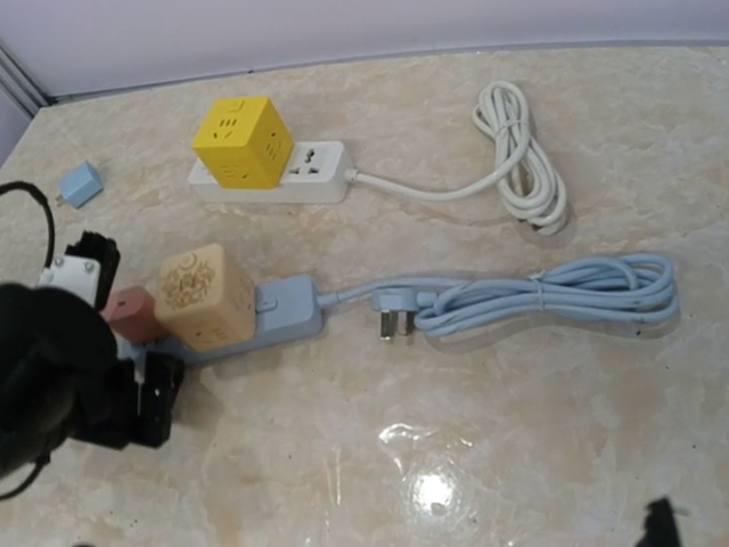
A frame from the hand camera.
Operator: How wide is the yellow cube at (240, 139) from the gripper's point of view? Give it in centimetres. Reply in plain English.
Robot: The true width of the yellow cube at (240, 139) is 9.1 cm.
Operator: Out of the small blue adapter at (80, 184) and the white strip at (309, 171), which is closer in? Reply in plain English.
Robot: For the small blue adapter at (80, 184) versus the white strip at (309, 171), closer to the camera is the white strip.
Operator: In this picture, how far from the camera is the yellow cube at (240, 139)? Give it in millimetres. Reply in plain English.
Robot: The distance between the lens and the yellow cube at (240, 139) is 466 mm.
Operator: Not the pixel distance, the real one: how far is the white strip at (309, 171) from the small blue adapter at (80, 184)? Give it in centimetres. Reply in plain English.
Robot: distance from the white strip at (309, 171) to the small blue adapter at (80, 184) is roughly 29.8 cm
